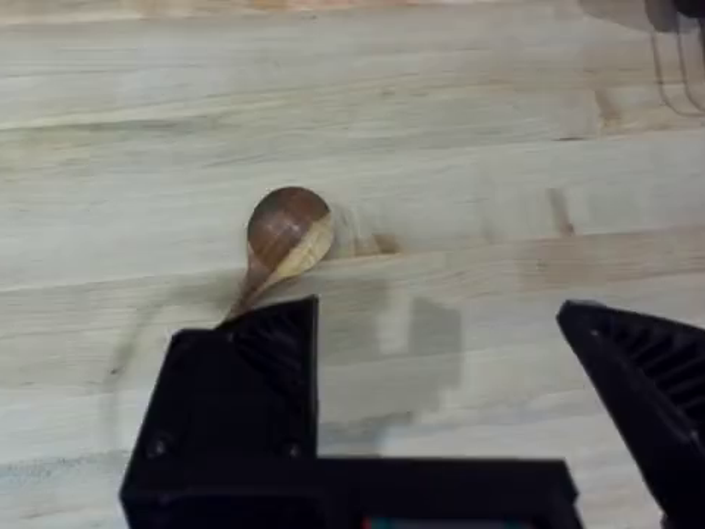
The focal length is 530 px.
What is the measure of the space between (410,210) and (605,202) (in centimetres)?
18.5

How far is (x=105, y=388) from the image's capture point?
0.429 m

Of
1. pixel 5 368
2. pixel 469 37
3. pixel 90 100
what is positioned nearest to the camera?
pixel 5 368

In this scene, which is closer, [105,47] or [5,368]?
[5,368]

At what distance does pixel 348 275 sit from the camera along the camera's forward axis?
18.44 inches

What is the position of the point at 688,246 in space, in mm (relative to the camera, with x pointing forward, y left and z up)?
(518, -311, 17)

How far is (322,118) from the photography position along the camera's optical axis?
48.1 cm

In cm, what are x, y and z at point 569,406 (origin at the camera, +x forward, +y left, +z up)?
(48.4, -19.1, -12.5)

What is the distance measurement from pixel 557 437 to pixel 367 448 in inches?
6.62

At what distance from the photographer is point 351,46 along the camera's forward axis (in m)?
0.493

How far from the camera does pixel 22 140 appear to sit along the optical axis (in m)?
0.441

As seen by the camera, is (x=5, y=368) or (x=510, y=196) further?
(x=510, y=196)

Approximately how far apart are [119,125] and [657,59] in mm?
507

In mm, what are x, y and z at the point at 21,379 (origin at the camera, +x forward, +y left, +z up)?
(420, 271, -94)

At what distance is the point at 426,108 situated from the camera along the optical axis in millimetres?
496

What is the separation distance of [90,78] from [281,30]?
0.174 m

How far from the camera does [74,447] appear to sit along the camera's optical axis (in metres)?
0.421

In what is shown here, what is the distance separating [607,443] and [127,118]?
509mm

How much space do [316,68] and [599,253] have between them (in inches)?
12.16

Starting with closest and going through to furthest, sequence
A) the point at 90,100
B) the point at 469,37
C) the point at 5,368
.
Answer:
the point at 5,368, the point at 90,100, the point at 469,37

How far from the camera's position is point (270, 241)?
1.453 ft

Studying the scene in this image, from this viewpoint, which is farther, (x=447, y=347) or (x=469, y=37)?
(x=469, y=37)

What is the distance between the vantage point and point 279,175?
1.541 ft
